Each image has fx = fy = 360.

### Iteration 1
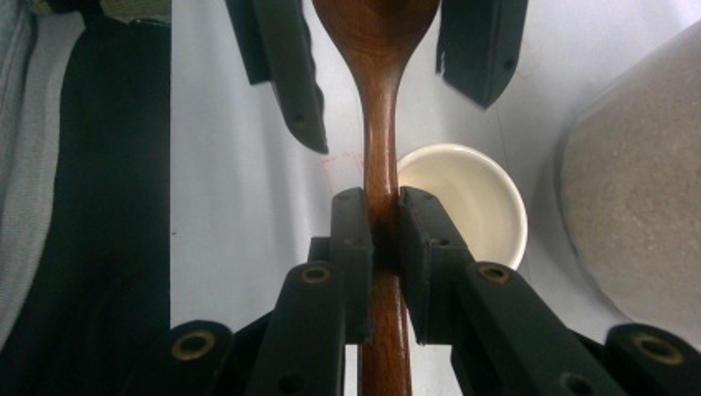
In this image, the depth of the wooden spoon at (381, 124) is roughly 0.094 m.

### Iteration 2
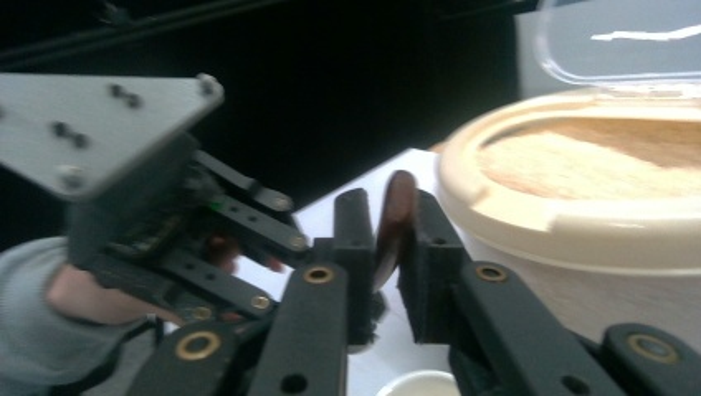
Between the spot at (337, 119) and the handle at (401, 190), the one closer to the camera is the handle at (401, 190).
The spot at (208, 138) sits 1.096 m from the camera.
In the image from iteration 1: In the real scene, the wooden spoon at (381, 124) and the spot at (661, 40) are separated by 0.295 m, point to point.
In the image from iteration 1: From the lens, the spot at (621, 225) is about 0.164 m away.

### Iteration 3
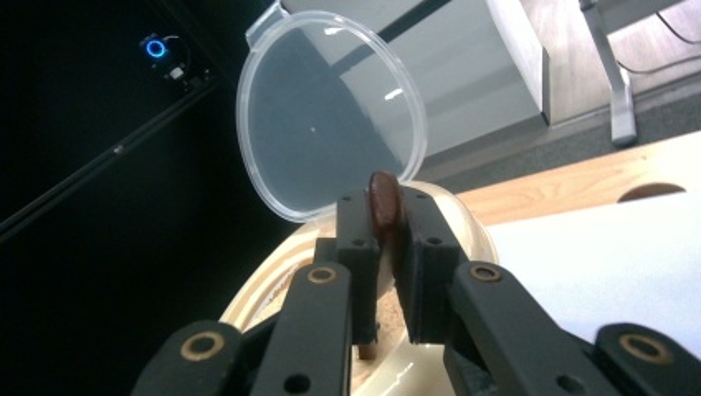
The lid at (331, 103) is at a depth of 0.228 m.
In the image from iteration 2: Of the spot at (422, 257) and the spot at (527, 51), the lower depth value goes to the spot at (422, 257).
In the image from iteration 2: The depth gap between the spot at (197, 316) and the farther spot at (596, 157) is 0.094 m.
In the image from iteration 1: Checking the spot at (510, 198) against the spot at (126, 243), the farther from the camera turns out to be the spot at (126, 243).
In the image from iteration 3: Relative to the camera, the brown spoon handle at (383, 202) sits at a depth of 0.093 m.
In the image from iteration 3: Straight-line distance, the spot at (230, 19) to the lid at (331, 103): 1.350 m.
